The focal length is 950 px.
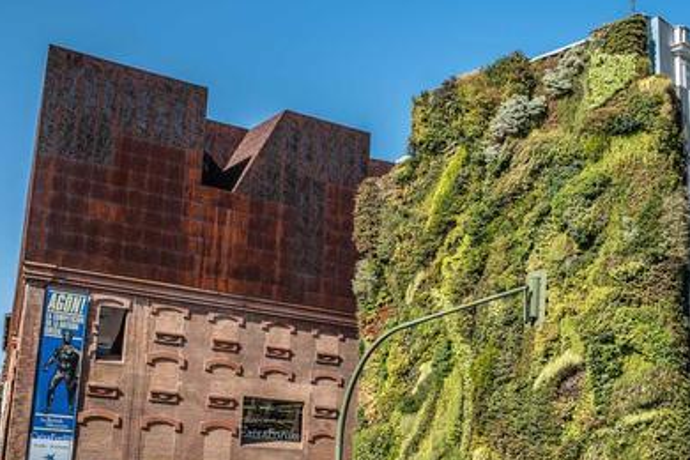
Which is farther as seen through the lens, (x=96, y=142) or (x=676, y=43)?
(x=96, y=142)

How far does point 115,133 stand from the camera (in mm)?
52675

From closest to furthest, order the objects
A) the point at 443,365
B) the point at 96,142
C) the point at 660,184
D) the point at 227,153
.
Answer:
the point at 660,184 < the point at 443,365 < the point at 96,142 < the point at 227,153

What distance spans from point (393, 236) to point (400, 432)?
1121cm

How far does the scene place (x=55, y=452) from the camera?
4664 cm

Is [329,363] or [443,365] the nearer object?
[443,365]

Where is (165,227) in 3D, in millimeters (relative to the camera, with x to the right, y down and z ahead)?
(-9720, -119, 52817)

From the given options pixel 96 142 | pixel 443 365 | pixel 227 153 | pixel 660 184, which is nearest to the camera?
pixel 660 184

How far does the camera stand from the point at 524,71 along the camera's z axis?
4498 centimetres

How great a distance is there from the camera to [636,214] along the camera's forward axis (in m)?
36.6

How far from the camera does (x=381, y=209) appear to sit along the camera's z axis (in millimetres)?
53264

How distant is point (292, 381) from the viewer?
5426cm

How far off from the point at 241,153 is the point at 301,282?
383 inches

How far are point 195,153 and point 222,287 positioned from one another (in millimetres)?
7756

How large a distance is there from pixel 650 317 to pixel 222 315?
25936 millimetres

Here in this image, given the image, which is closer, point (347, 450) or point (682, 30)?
point (682, 30)

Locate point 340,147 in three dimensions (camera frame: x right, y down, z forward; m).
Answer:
(-0.24, -5.14, 59.90)

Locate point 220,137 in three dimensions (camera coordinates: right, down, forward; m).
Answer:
(-7.92, -5.92, 62.01)

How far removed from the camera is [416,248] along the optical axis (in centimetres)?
4847

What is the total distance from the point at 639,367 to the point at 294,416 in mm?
24400

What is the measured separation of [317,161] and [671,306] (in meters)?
28.8

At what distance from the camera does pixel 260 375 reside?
53.4m

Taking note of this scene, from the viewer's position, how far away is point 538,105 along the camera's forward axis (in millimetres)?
43206
